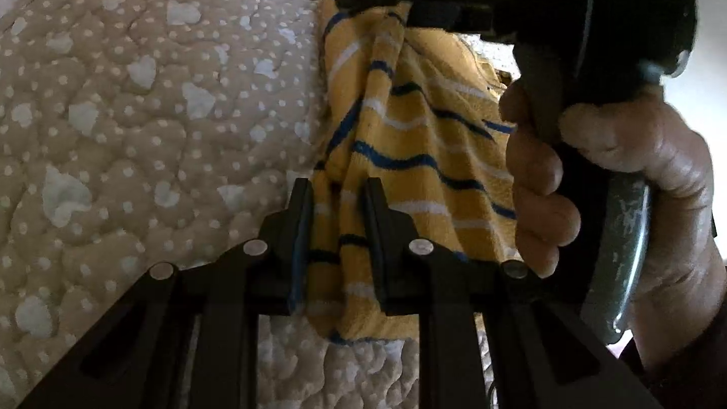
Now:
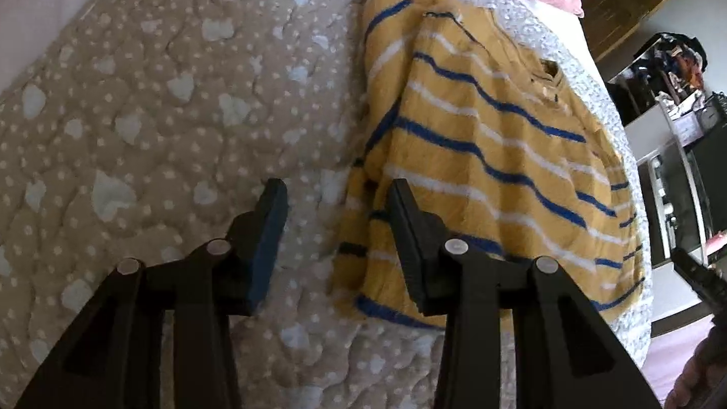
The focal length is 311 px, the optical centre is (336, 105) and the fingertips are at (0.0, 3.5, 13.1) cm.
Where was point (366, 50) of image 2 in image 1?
[325, 49]
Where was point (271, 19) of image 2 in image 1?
[238, 8]
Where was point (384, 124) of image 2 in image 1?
[345, 126]
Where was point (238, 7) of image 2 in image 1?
out of view
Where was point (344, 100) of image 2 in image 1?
[309, 98]
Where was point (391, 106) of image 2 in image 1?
[350, 108]
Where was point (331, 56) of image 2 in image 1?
[298, 51]
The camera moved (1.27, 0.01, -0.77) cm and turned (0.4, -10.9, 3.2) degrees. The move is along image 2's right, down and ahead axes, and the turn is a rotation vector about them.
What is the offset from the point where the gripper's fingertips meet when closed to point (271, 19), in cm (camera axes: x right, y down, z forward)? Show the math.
Same point in image 1: (238, 8)
Lens distortion: too large to triangulate
Depth: about 17.1 cm
Right of the camera: about -3.8 cm
Down from the camera: about -4.9 cm
Offset = (right, down, depth) - fingertips = (-3.8, -4.9, 17.1) - (0.0, 3.5, 13.1) = (-3.8, -8.4, 4.0) cm
Between the fingers? no
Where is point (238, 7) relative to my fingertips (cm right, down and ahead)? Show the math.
Same point in image 1: out of view, so can't triangulate
Depth: about 16.5 cm
Right of the camera: about -5.6 cm
Down from the camera: about -5.6 cm
Offset = (right, down, depth) - fingertips = (-5.6, -5.6, 16.5) - (0.0, 3.5, 13.1) = (-5.6, -9.1, 3.4) cm
Between the fingers? no
